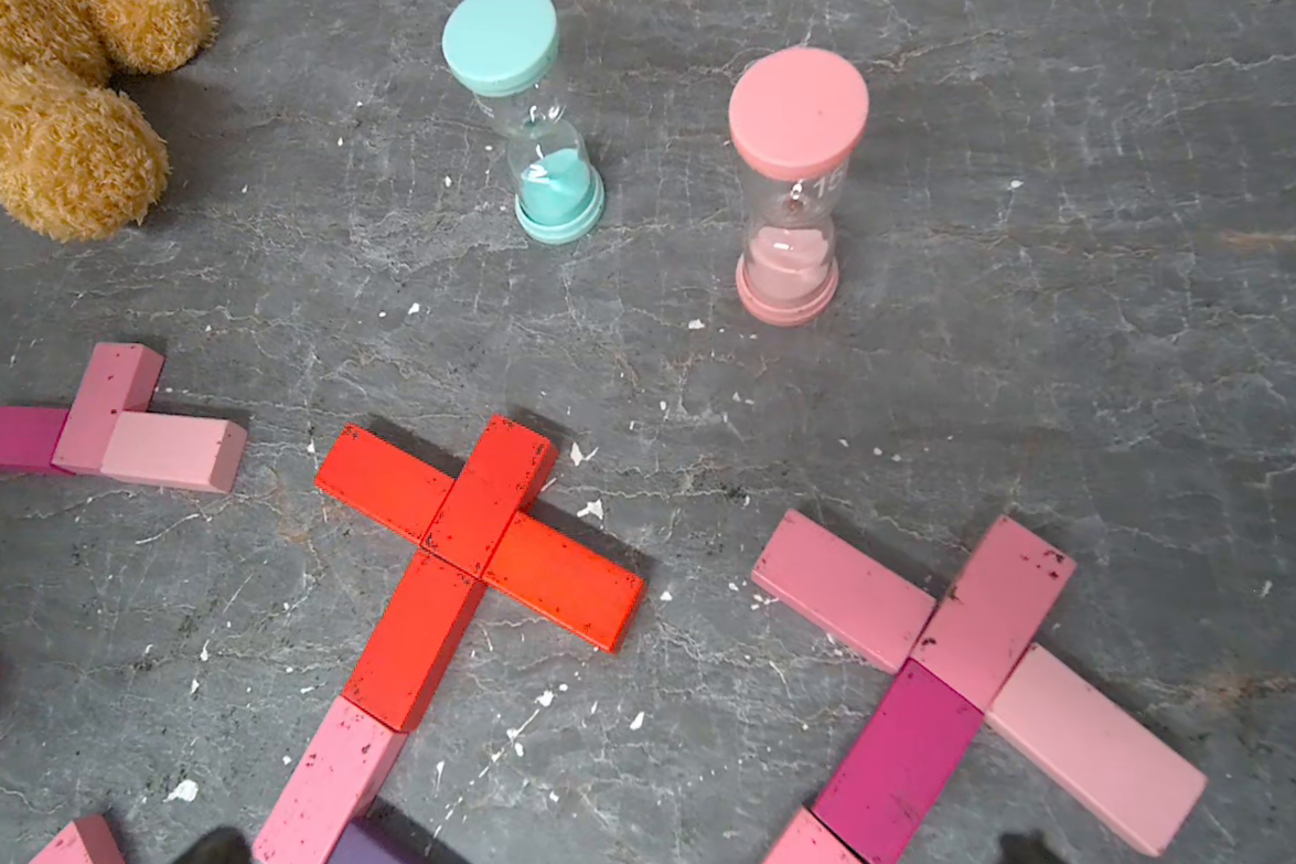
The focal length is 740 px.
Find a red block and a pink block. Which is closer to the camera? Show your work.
Red block: pixel (431, 605), depth: about 29.3 cm
Pink block: pixel (1137, 785), depth: about 23.5 cm
Compare the depths: 23.5 < 29.3
Answer: pink block
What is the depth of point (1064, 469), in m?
0.283
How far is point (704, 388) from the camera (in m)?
0.319
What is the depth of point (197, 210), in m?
0.404
